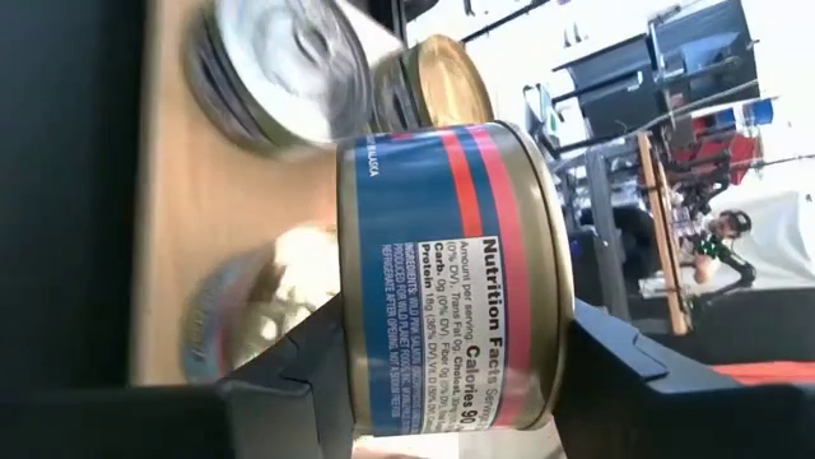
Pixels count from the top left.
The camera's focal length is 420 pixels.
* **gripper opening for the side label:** 0.027 meters
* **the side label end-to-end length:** 0.066 meters
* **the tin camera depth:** 0.079 meters
